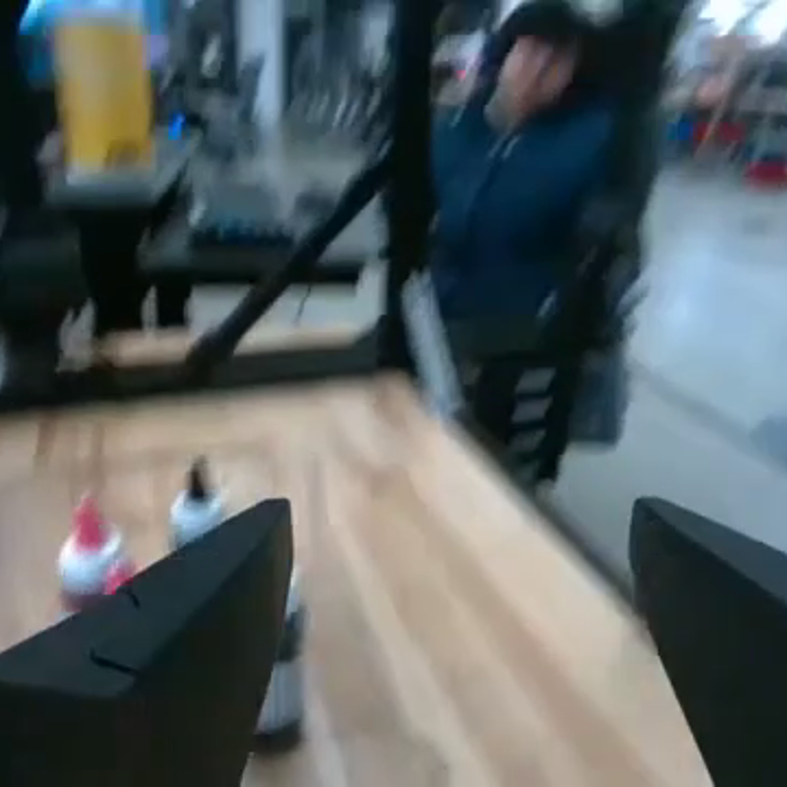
the bottle located at (92, 549) ahead of fingertips along the tool axis ... 7.4 inches
TCP lateral offset to the bottle located at (92, 549) ... 6.1 inches left
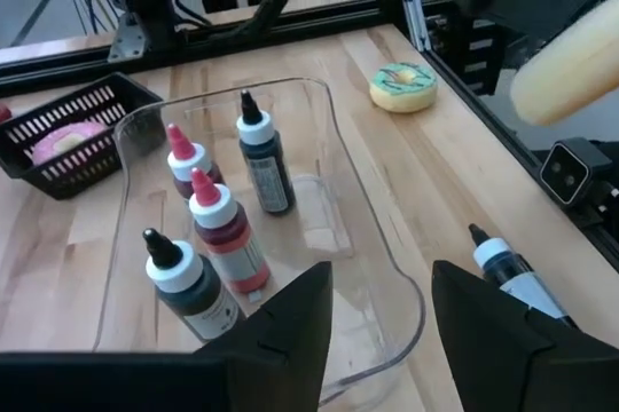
the white cap located at (173, 279) ahead of fingertips along the tool axis ... 3.3 inches
TCP lateral offset to the donut located at (402, 89) ... 1.9 inches right
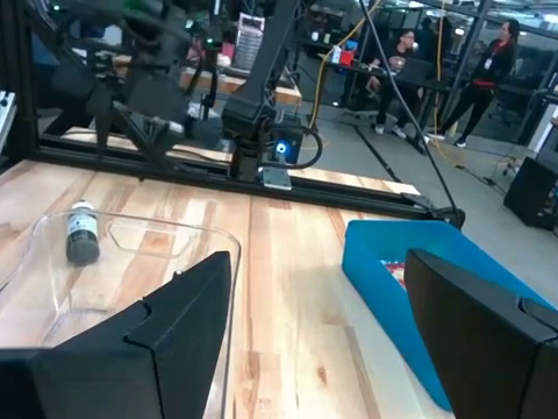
the dark bottle located at (81, 239) ahead of fingertips along the tool axis ... 10.9 inches
TCP lateral offset to the dark bottle located at (81, 239) ... 9.6 inches left
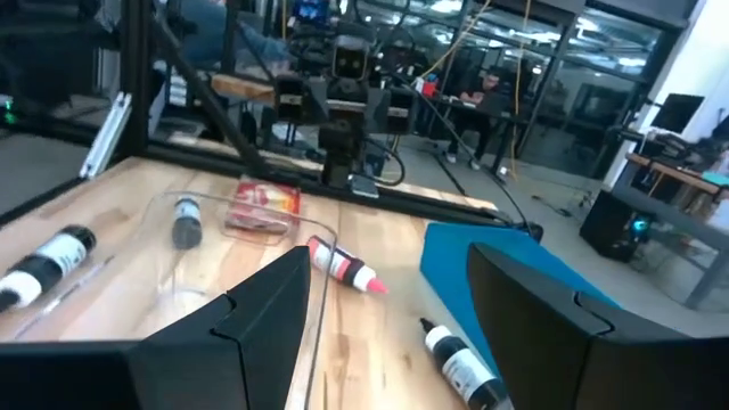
the bottle located at (34, 275) ahead of fingertips along the tool axis ... 6.8 inches
TCP lateral offset to the bottle located at (34, 275) ... 11.5 inches left
